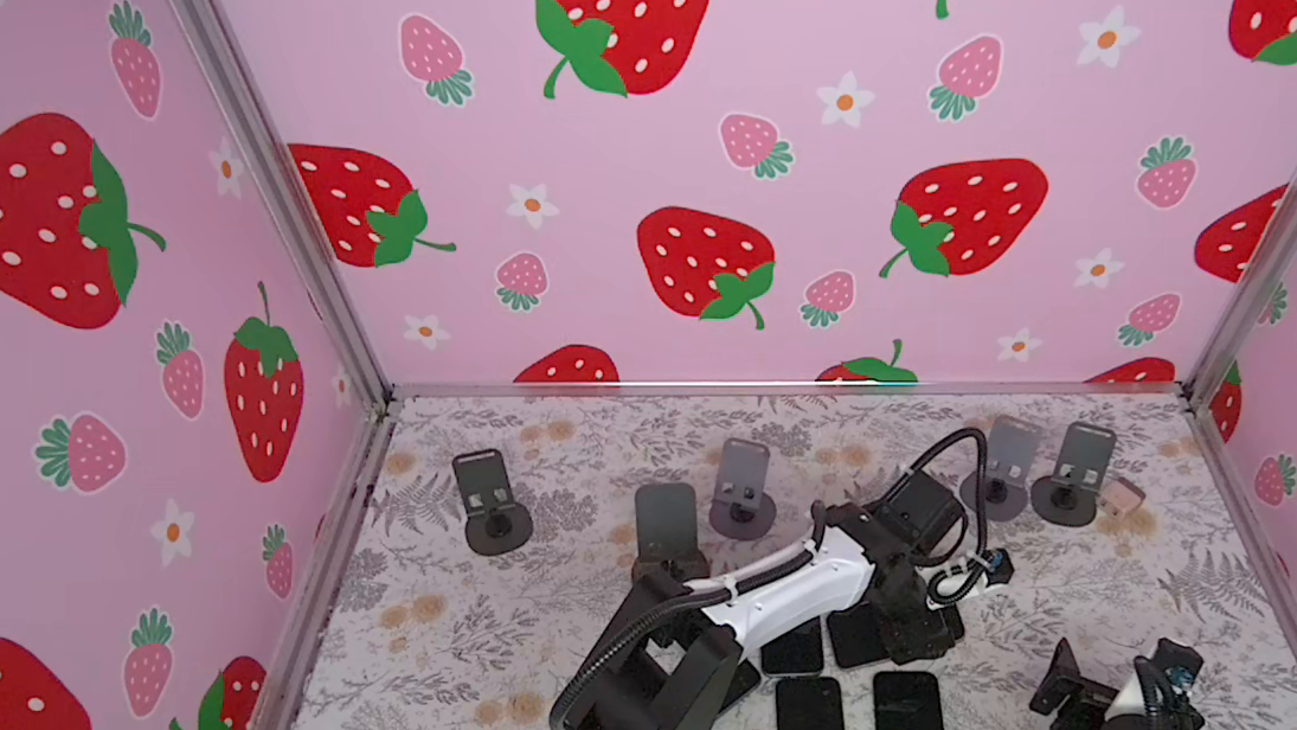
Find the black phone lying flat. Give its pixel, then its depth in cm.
(808, 710), 92.7 cm
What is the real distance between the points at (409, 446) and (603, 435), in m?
0.262
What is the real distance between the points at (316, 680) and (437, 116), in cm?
63.7
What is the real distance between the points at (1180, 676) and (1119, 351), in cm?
64.6
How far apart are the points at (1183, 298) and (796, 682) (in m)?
0.736
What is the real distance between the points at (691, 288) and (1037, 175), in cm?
45.1
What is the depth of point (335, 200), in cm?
102.5
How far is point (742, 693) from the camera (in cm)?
93.3
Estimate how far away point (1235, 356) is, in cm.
119.5
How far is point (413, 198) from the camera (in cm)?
103.5
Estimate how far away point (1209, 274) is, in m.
1.135
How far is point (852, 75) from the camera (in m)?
0.937
